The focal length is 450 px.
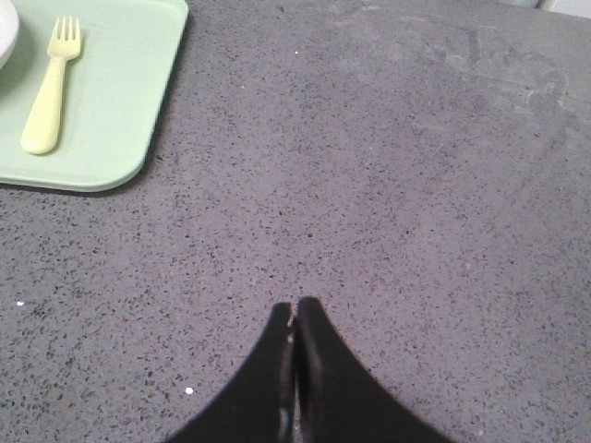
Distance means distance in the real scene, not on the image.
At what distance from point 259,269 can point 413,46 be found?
328 mm

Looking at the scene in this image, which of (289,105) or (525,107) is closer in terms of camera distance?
(289,105)

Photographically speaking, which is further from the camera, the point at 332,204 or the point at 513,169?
the point at 513,169

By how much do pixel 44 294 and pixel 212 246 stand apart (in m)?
0.10

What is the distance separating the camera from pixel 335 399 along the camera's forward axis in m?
0.07

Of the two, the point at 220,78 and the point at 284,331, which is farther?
the point at 220,78

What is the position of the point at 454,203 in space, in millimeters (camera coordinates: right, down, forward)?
(119, -6, 347)

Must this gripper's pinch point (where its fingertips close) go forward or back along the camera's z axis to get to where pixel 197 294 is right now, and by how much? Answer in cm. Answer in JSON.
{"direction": "forward", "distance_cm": 15.0}

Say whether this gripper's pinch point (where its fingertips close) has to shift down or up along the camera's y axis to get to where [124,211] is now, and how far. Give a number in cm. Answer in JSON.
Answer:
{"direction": "up", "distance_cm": 3.2}

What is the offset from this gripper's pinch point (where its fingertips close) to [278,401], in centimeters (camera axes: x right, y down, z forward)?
(-0.4, -0.2, -4.5)

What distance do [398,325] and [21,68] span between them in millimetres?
350

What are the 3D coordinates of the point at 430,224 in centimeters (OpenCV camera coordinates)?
(9.6, 0.9, 32.9)

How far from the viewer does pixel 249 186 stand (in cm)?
32.6

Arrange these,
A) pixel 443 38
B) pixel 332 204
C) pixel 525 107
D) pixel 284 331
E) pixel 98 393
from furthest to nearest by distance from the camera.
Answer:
pixel 443 38 → pixel 525 107 → pixel 332 204 → pixel 98 393 → pixel 284 331

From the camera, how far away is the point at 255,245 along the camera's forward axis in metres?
0.29

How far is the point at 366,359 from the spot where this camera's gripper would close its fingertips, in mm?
155

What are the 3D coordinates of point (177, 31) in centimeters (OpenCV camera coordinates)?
(-11.4, -17.0, 43.0)

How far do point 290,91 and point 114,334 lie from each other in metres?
0.25

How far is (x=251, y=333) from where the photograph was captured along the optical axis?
258 millimetres

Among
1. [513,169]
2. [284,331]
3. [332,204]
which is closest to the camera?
[284,331]

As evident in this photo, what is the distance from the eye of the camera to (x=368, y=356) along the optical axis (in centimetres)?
25.9

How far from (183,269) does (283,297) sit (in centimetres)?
6.3

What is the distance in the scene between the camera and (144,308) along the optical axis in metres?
0.26

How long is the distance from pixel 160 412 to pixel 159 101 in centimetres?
22.6

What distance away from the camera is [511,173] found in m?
0.38

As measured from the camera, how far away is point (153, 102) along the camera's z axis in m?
0.36

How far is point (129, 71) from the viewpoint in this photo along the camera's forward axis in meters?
0.38
